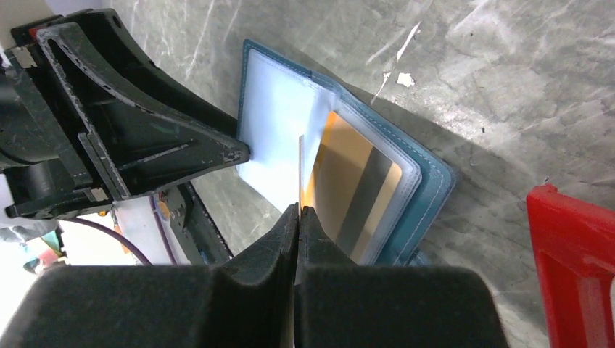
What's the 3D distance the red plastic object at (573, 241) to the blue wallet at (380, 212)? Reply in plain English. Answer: The estimated distance from the blue wallet at (380, 212) to the red plastic object at (573, 241) is 0.08 meters.
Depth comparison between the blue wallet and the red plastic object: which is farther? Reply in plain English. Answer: As for the blue wallet and the red plastic object, the farther away is the blue wallet.
